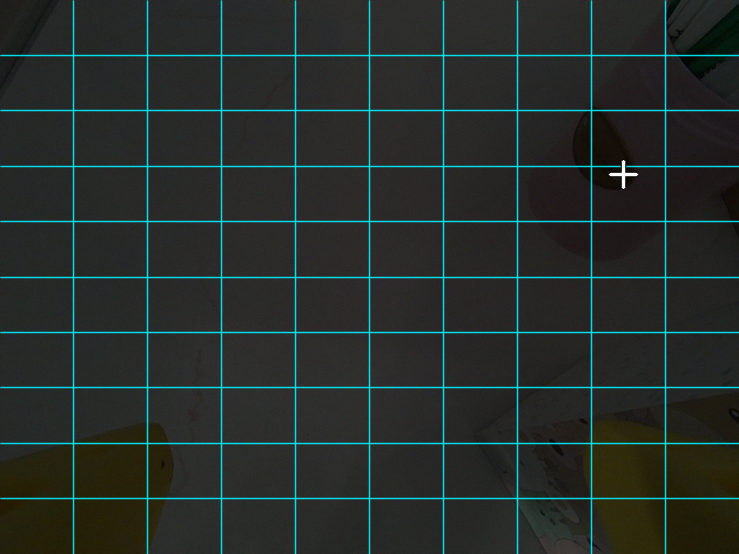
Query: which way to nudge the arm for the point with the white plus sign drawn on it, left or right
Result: Right
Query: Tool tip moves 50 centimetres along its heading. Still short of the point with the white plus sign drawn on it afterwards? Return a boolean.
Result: False
